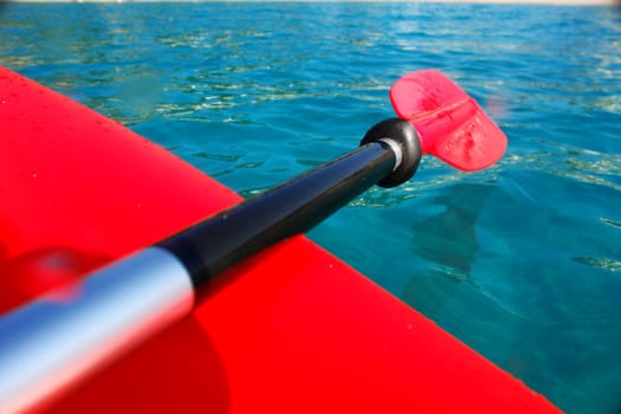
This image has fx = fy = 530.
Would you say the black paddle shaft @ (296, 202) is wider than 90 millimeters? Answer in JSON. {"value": false}
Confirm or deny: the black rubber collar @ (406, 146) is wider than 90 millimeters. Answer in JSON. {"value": false}
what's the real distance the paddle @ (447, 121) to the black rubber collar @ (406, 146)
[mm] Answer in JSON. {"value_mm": 185}
